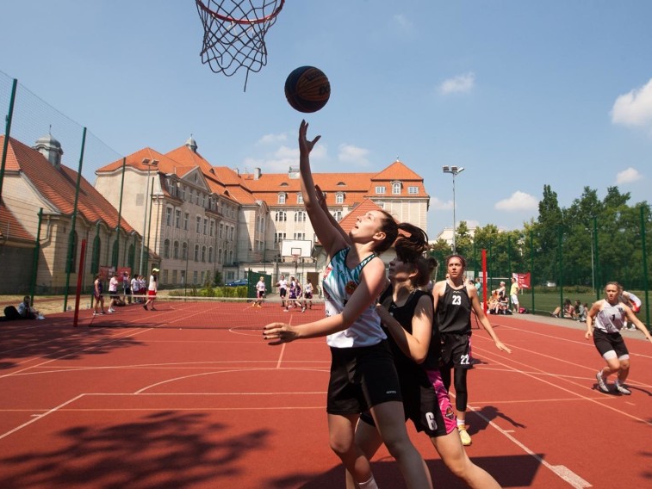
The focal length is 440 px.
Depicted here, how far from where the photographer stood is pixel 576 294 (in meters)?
22.0

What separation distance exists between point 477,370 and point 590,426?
3.49 meters

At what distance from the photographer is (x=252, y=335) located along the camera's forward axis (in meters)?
14.4

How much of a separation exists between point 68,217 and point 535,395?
3164 cm

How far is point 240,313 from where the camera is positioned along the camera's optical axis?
2293 cm

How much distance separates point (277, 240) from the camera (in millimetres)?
72848

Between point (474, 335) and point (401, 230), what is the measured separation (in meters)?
13.2

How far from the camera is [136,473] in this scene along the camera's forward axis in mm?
3873

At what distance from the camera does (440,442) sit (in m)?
2.91

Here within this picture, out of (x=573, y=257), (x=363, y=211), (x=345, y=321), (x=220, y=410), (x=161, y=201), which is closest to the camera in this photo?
(x=345, y=321)

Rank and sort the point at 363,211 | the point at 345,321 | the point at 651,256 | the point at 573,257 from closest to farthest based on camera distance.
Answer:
the point at 345,321, the point at 651,256, the point at 573,257, the point at 363,211

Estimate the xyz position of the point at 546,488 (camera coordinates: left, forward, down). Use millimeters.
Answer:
(-1856, 3621, 2055)

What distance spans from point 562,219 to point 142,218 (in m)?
70.0

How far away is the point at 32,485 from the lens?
3663 mm

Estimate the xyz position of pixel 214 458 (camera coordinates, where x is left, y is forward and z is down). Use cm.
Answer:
(108, 425, 208)

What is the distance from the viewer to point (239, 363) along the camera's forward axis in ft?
30.8

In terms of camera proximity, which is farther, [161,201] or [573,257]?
[161,201]

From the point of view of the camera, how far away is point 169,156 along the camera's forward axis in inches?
2410

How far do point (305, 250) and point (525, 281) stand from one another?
20911 millimetres

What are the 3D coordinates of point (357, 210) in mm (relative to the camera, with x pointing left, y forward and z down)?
(-3252, 45433, -3552)

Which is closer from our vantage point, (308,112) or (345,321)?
(345,321)

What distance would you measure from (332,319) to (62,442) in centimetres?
389

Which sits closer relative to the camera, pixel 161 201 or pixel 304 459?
pixel 304 459
